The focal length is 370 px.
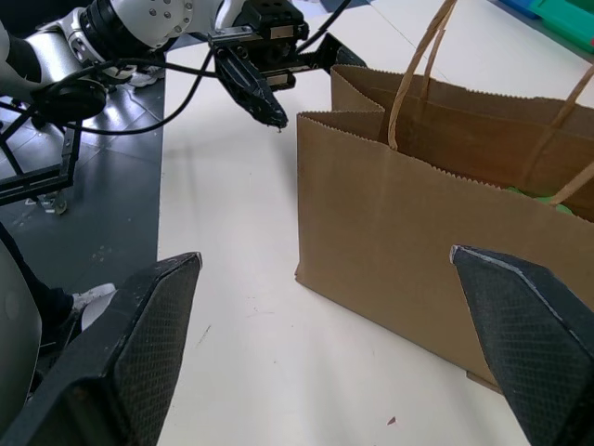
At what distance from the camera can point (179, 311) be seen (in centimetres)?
8.5

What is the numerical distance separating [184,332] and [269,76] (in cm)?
23.8

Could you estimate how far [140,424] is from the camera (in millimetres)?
65

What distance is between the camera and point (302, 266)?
28.1 cm

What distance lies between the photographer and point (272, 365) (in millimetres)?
265

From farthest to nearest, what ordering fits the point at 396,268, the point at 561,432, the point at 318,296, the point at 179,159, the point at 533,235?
1. the point at 179,159
2. the point at 318,296
3. the point at 396,268
4. the point at 533,235
5. the point at 561,432

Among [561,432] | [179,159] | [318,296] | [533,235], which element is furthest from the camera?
[179,159]

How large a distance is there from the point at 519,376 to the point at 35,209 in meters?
1.475

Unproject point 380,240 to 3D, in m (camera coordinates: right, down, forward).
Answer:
(0.050, 0.010, 0.206)

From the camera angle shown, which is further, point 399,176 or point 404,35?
point 404,35

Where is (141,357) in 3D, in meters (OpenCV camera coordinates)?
(-0.027, 0.024, 0.065)

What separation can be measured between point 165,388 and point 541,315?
7.5cm

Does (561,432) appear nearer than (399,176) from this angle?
Yes

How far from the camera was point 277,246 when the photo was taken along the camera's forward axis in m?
0.329

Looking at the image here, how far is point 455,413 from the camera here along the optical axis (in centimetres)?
23.2

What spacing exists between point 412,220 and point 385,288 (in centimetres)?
6.7

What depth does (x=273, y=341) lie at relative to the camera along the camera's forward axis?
276 millimetres

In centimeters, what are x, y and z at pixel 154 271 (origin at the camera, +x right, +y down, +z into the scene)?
(-3.0, 1.1, 8.0)

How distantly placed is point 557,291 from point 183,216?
33.9 centimetres

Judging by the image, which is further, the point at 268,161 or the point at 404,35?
the point at 404,35

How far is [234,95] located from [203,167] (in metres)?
0.169

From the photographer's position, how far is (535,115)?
24.0 centimetres

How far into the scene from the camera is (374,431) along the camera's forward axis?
232 mm
